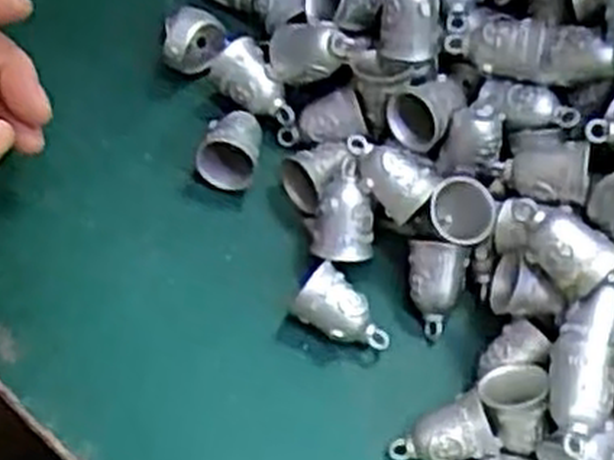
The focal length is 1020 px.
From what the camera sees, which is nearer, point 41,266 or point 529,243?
point 529,243

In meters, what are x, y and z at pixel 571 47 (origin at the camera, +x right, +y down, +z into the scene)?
(0.097, -0.067, 0.383)

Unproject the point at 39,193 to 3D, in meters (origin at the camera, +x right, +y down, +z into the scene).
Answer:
(-0.107, -0.015, 0.409)

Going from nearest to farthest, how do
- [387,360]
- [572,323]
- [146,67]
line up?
1. [572,323]
2. [387,360]
3. [146,67]

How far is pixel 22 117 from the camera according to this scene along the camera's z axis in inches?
15.06

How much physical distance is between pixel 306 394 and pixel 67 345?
92mm

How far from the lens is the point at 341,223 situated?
0.384 metres

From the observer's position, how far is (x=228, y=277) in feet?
1.325

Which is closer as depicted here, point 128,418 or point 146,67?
point 128,418

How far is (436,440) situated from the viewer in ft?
1.172

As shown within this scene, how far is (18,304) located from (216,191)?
0.090m

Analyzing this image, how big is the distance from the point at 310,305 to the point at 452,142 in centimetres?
8.5

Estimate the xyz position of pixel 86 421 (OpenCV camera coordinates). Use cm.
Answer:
(-8.1, 7.0, 37.0)

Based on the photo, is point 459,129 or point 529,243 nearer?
point 529,243

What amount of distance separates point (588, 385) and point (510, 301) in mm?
45

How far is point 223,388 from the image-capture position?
382mm

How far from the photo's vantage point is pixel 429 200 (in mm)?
379

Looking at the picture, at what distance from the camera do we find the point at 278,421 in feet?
1.242

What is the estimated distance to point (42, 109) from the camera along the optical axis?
0.383 metres

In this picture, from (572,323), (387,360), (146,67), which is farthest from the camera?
(146,67)

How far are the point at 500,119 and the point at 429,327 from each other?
84 millimetres

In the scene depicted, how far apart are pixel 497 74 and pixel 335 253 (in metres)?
0.093

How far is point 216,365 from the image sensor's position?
38.6cm
